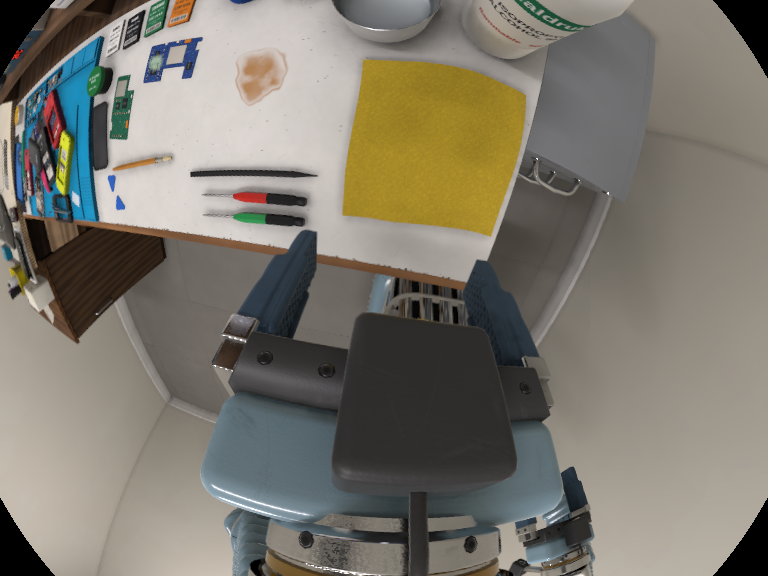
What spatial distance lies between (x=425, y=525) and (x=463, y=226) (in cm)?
24.3

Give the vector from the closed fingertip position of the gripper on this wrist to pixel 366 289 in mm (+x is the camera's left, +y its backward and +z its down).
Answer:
(85, -1028, 21)

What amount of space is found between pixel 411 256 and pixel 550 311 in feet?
4.05

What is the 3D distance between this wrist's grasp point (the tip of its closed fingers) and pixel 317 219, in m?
0.13

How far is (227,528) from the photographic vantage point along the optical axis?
0.13 meters

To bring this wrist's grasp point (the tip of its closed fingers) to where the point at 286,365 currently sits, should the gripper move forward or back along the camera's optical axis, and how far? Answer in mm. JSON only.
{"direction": "back", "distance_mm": 92}

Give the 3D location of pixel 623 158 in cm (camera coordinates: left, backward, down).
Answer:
(-43.5, -29.5, -23.5)

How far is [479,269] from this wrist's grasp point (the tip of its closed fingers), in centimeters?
5.0

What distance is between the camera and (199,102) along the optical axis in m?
0.17

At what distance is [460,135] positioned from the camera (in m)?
0.20

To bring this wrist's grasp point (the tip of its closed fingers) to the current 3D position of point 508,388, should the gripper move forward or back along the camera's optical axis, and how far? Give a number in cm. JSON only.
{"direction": "back", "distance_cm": 8.7}

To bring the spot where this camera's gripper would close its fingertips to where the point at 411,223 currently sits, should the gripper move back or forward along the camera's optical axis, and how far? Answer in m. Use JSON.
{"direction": "forward", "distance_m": 0.085}

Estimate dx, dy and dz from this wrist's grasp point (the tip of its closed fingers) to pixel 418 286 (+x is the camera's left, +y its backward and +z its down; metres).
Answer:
(-0.110, -0.724, 0.010)

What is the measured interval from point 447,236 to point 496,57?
187mm

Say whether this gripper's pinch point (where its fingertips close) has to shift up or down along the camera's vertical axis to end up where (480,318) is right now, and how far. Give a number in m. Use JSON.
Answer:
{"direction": "down", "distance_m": 0.031}

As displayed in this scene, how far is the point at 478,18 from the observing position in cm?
11.4

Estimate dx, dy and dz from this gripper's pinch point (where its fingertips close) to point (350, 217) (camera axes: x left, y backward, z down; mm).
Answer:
(39, -88, -53)

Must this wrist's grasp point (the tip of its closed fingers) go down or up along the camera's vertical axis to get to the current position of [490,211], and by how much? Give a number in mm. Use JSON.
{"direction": "up", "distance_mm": 59}

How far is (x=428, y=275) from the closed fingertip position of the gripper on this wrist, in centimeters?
12.7

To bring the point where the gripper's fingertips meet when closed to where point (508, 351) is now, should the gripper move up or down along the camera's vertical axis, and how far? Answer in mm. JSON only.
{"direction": "down", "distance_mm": 41}
